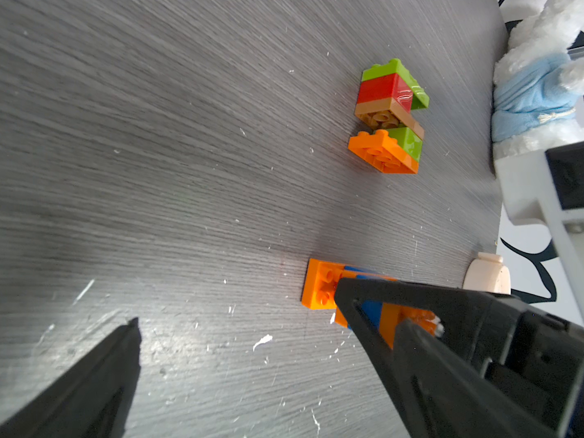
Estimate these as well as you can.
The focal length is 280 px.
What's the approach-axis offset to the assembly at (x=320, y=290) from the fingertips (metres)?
0.082 metres.

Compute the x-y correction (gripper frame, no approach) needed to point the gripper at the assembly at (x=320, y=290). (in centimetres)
Right: 4.1 centimetres, down: 6.3 centimetres.

